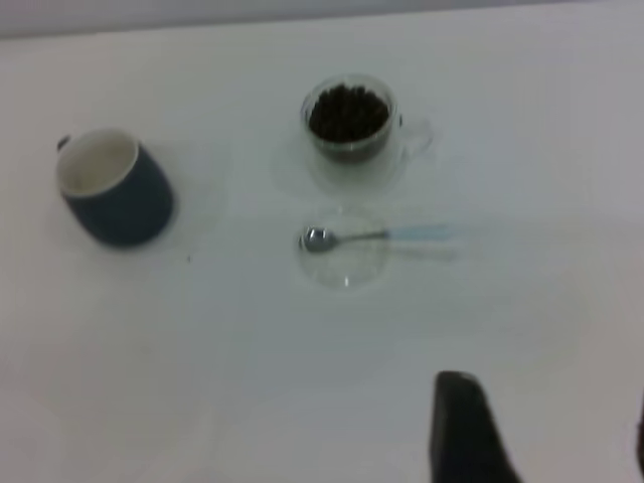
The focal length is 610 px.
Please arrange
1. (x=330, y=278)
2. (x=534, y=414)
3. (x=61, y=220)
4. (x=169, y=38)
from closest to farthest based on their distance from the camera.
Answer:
(x=534, y=414), (x=330, y=278), (x=61, y=220), (x=169, y=38)

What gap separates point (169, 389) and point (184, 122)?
300mm

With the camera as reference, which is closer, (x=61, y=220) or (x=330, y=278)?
(x=330, y=278)

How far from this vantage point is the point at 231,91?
0.69 m

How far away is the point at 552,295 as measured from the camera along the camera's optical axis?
0.51 metres

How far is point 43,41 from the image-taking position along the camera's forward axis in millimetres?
778

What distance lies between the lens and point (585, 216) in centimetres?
54.3

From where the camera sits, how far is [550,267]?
524mm

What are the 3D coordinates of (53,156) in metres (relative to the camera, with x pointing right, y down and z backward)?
(-0.287, -0.099, -0.674)

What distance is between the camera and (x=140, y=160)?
0.55m

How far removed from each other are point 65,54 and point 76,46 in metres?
0.02

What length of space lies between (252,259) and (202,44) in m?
0.31

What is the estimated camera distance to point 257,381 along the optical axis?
0.51 metres

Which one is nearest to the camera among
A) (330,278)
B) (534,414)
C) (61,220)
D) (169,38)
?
(534,414)

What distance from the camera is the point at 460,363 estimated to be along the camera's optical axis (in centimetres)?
49.4

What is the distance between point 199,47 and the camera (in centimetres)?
72.9

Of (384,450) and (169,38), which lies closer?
(384,450)

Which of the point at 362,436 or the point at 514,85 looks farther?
the point at 514,85

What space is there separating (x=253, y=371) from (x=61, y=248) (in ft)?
0.80

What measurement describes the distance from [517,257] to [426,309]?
9.3 centimetres

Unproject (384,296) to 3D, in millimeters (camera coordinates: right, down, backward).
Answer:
(60, 43, -533)

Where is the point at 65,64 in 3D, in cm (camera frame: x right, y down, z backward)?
(-30.3, -22.1, -74.8)

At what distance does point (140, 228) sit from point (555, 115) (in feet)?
1.37
